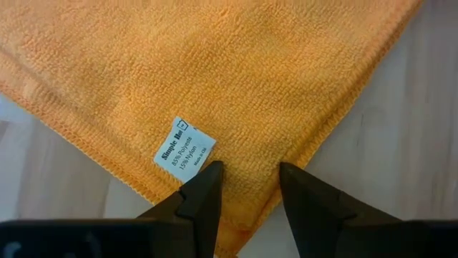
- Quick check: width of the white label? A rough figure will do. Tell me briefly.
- 2 cm or so.
